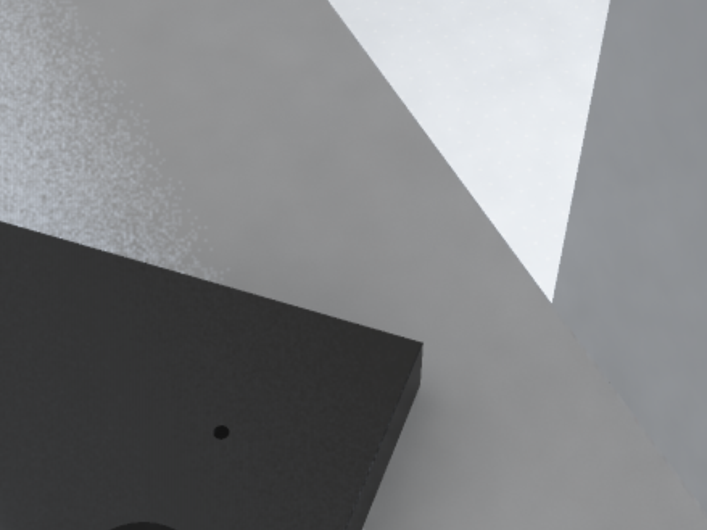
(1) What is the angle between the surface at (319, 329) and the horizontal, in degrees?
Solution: Approximately 0°
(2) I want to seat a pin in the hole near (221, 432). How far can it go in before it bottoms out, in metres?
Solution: Approximately 0.005 m
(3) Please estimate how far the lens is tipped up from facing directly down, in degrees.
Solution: Approximately 40°
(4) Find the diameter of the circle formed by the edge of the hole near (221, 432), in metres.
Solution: Approximately 0.004 m
